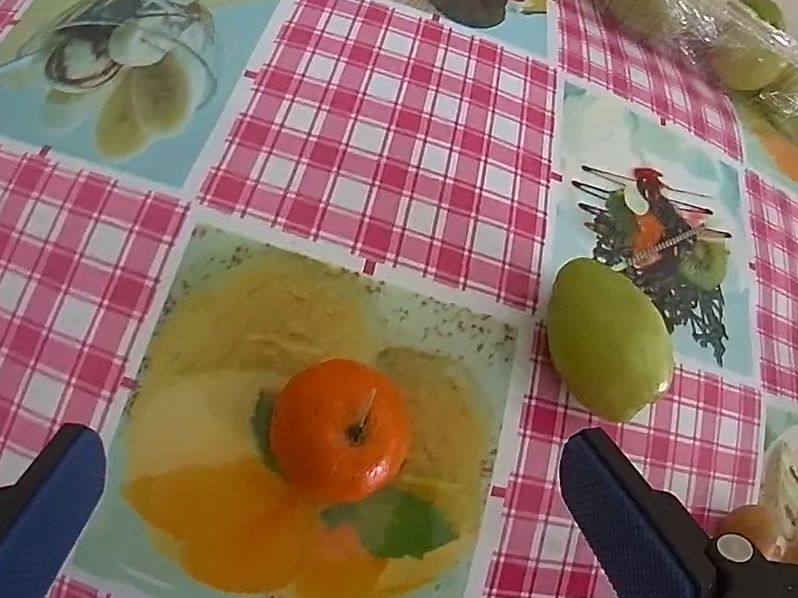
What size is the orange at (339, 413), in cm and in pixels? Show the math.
Actual span ≈ 3.7 cm
Edges: (339, 359), (339, 501)
Span in the image = 501 − 359 = 142 px
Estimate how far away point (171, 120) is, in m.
0.19
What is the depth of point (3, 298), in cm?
15.6
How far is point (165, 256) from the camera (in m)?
0.17
